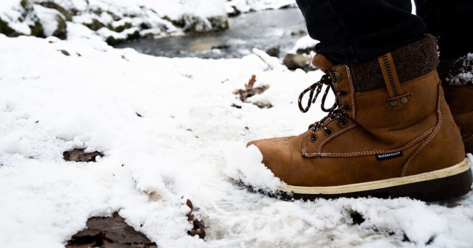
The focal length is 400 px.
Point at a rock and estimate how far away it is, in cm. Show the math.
Location: (201, 23)
Opposite edges: (162, 18), (228, 24)
Size in pixels = √((228 − 162)² + (24 − 18)²) = 66 px
Physical size ≈ 42.0 cm
Depth = focal length × physical size / size in pixels = 400 × 42.0 / 66 = 254.5 cm
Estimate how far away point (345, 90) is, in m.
0.27
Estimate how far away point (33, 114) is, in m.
0.35
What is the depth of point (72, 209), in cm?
23.4
